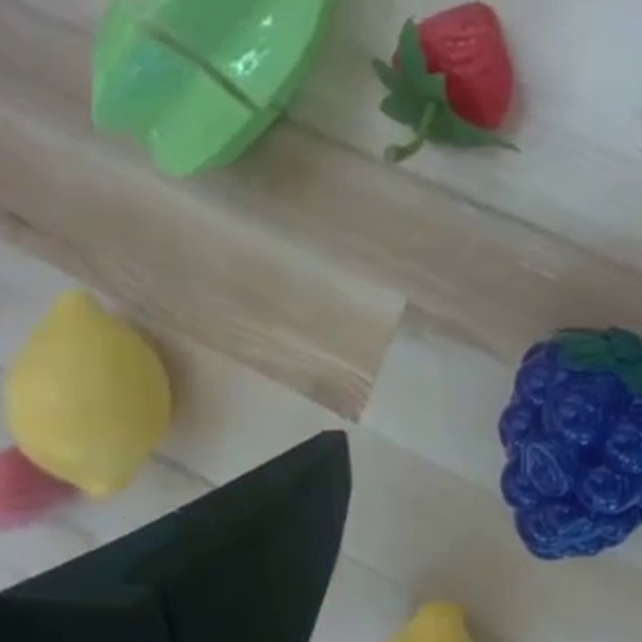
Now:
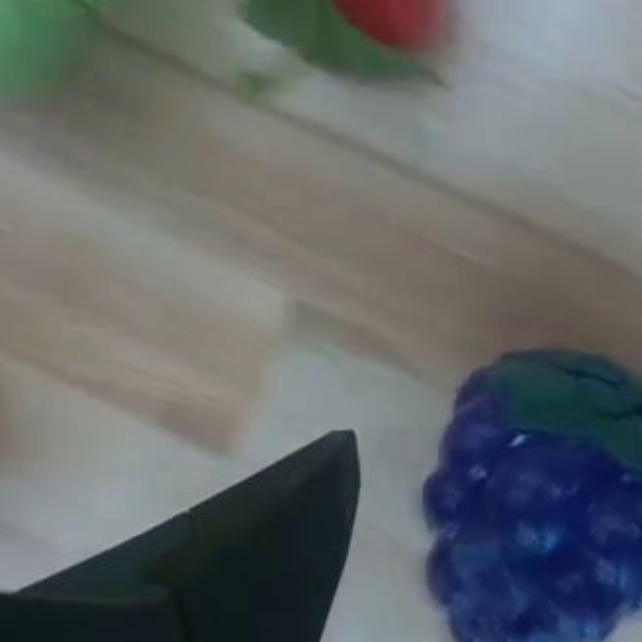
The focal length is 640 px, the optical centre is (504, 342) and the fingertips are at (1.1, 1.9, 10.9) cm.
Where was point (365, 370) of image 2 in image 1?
[455, 353]
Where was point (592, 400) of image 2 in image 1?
[616, 352]
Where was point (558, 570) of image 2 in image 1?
[593, 464]
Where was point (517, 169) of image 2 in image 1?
[566, 206]
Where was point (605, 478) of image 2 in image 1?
[622, 400]
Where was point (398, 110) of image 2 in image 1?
[482, 168]
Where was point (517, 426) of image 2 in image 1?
[565, 368]
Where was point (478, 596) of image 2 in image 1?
[538, 492]
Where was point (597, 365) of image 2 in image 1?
[622, 334]
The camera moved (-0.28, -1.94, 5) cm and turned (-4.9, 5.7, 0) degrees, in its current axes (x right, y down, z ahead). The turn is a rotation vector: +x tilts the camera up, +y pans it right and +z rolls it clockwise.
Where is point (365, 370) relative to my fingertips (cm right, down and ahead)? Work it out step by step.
In image 1: (455, 353)
Lens distortion: small
Corrected for the turn = (455, 353) rotated by (4.9, -5.7, 0) degrees = (390, 298)
Shift in y = 298 - 370 = -72 px
Pixels from centre = 298 - 342 = -44 px
Depth = (focal length × move down - pixels from centre × move ahead) / shift = (640 × (-1.94) - (-44) × 5) / (-72) = (-1241.6 - (-220)) / (-72) = -1021.6 / (-72) = 14.2 cm
Right of the camera = (x - centre x) × depth / focal length = (365 - 504) × 14.2 / 640 = -3.1 cm
Down from the camera = (y - centre y) × depth / focal length = (370 - 342) × 14.2 / 640 = 0.6 cm
From the fingertips = (right, down, depth) - fingertips = (-3.1, 0.6, 14.2) - (1.1, 1.9, 10.9) = (-4.2, -1.3, 3.3) cm
Between the fingers? no
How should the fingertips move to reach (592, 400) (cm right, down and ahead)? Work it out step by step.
In image 1: (616, 352)
Lens distortion: small
Corrected for the turn = (616, 352) rotated by (4.9, -5.7, 0) degrees = (551, 297)
Shift in y = 297 - 400 = -103 px
Pixels from centre = 297 - 342 = -45 px
Depth = (focal length × move down - pixels from centre × move ahead) / shift = (640 × (-1.94) - (-45) × 5) / (-103) = (-1241.6 - (-225)) / (-103) = -1016.6 / (-103) = 9.9 cm
Right of the camera = (x - centre x) × depth / focal length = (592 - 504) × 9.9 / 640 = 1.4 cm
Down from the camera = (y - centre y) × depth / focal length = (400 - 342) × 9.9 / 640 = 0.9 cm
From the fingertips = (right, down, depth) - fingertips = (1.4, 0.9, 9.9) - (1.1, 1.9, 10.9) = (0.3, -1.0, -1.0) cm
Between the fingers? maybe
